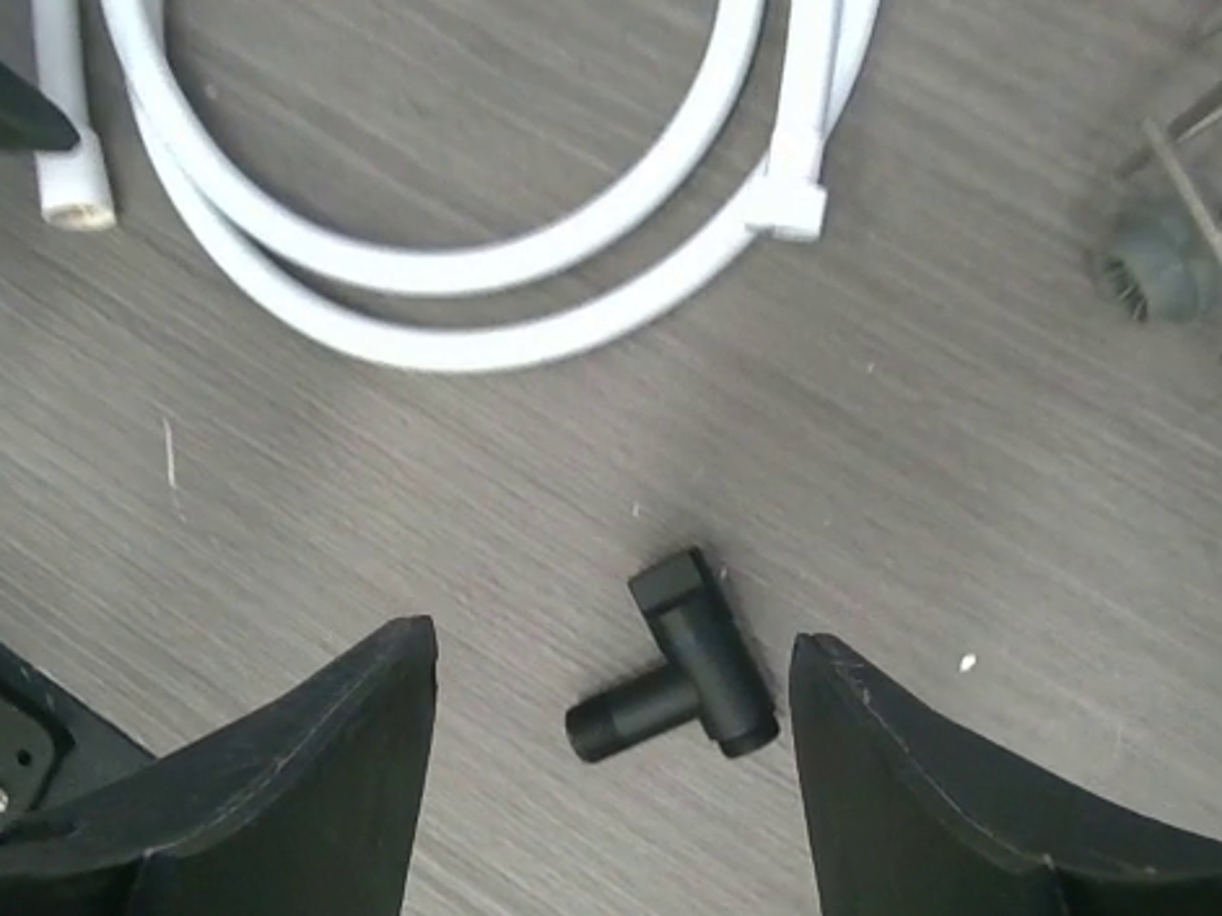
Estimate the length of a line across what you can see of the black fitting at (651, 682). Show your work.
Real size ≈ 6.3 cm
Endpoints: (567, 723), (742, 639)
Size in pixels = √((742 − 567)² + (723 − 639)²) = 194 px
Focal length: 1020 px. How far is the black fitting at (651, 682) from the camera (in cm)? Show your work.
Distance = focal length × real size ÷ size in pixels = 1020 × 6.3 ÷ 194 = 33.1 cm
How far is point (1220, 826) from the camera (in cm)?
30.5
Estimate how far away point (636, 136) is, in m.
0.317
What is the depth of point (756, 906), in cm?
33.4
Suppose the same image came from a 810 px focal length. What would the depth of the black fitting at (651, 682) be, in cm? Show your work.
Distance = focal length × real size ÷ size in pixels = 810 × 6.3 ÷ 194 = 26.3 cm
